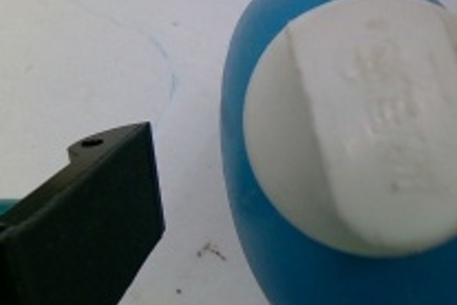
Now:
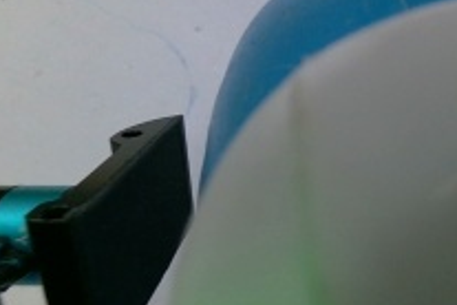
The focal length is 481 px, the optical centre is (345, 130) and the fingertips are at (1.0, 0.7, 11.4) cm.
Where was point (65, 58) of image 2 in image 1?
[53, 54]
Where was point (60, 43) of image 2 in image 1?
[48, 40]
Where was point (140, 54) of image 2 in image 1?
[123, 48]
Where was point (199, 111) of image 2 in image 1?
[183, 95]
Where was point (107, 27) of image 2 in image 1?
[91, 25]
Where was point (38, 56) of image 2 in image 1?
[28, 52]
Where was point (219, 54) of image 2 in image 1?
[196, 45]
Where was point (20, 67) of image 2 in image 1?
[12, 63]
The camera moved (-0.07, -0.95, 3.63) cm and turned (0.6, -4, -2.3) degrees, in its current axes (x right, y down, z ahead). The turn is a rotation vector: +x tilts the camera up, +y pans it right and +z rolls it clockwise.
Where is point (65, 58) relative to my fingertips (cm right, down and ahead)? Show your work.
Same point in image 1: (53, 54)
Lens distortion: small
Without the rotation = (53, 54) rotated by (-0.6, 4, 2.3) degrees = (101, 51)
Parallax in x = 101 - 65 = 36 px
Pixels from centre = 101 - 345 = -244 px
Depth = (focal length * move right - pixels from centre * move ahead) / parallax = (481 * (-0.07) - (-244) * 3.63) / 36 = (-33.67 - (-885.72)) / 36 = 852.05 / 36 = 23.7 cm
Right of the camera = (x - centre x) * depth / focal length = (65 - 345) * 23.7 / 481 = -13.8 cm
Down from the camera = (y - centre y) * depth / focal length = (58 - 130) * 23.7 / 481 = -3.5 cm
From the fingertips = (right, down, depth) - fingertips = (-13.8, -3.5, 23.7) - (1.0, 0.7, 11.4) = (-14.8, -4.2, 12.3) cm
Between the fingers? no
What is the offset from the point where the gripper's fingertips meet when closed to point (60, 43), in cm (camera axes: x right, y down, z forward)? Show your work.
Same point in image 1: (48, 40)
Lens distortion: small
Without the rotation = (48, 40) rotated by (-0.6, 4, 2.3) degrees = (97, 38)
Parallax in x = 97 - 60 = 37 px
Pixels from centre = 97 - 345 = -248 px
Depth = (focal length * move right - pixels from centre * move ahead) / parallax = (481 * (-0.07) - (-248) * 3.63) / 37 = (-33.67 - (-900.24)) / 37 = 866.57 / 37 = 23.4 cm
Right of the camera ~ -14.0 cm
Down from the camera ~ -4.3 cm
From the fingertips = (right, down, depth) - fingertips = (-14.0, -4.3, 23.4) - (1.0, 0.7, 11.4) = (-15.0, -5.0, 12.0) cm
Between the fingers? no
